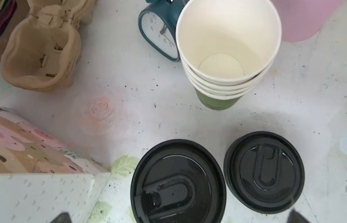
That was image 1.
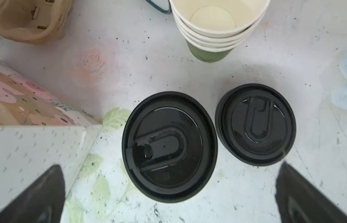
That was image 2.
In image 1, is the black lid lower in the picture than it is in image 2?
yes
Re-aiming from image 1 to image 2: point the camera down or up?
down
